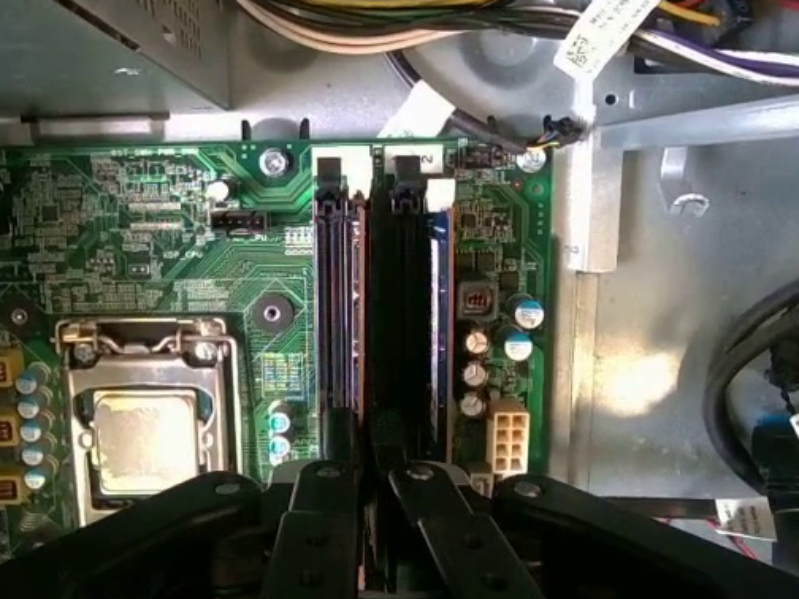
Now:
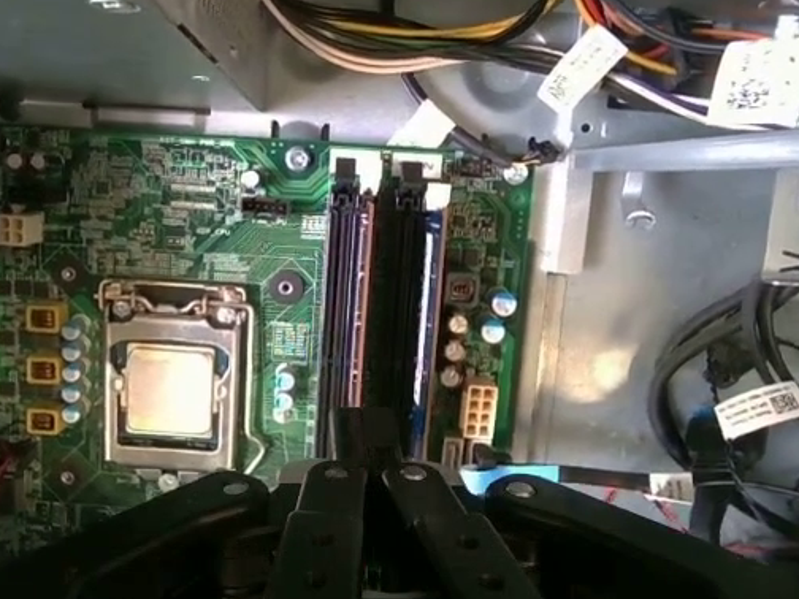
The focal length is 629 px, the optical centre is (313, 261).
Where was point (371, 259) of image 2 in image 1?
[367, 274]
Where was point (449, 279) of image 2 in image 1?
[461, 290]
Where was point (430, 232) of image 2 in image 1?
[434, 237]
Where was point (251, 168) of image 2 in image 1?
[219, 178]
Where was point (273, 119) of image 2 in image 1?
[243, 119]
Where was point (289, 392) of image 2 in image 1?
[285, 434]
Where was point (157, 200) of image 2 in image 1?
[114, 223]
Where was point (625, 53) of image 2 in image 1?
[657, 2]
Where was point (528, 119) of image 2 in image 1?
[541, 94]
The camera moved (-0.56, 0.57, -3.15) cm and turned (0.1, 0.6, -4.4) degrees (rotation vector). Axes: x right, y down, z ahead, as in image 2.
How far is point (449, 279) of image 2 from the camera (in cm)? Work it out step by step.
Match in image 1: (461, 290)
Lens distortion: small
Without the rotation = (461, 290) rotated by (-0.1, -0.6, 4.4) degrees = (451, 302)
Shift in y = 302 − 279 = 23 px
Pixels from centre = 302 − 261 = 41 px
Depth = (focal length × move down − pixels from centre × move ahead) ÷ shift = (629 × 0.57 − 41 × (-3.15)) ÷ 23 = (358.53 − (-129.15)) ÷ 23 = 487.68 ÷ 23 = 21.2 cm
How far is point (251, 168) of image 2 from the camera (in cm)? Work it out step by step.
Match in image 1: (219, 178)
Lens distortion: small
Without the rotation = (219, 178) rotated by (-0.1, -0.6, 4.4) degrees = (219, 172)
Shift in x = 219 − 251 = -32 px
Pixels from centre = 219 − 313 = -94 px
Depth = (focal length × move right − pixels from centre × move ahead) ÷ shift = (629 × (-0.56) − (-94) × (-3.15)) ÷ (-32) = (-352.24 − 296.1) ÷ (-32) = -648.34 ÷ (-32) = 20.3 cm
